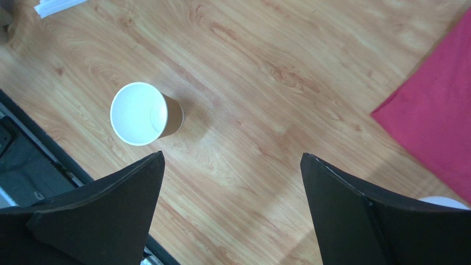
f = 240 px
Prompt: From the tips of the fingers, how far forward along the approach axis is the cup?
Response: 193mm

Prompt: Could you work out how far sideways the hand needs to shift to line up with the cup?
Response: 145mm left

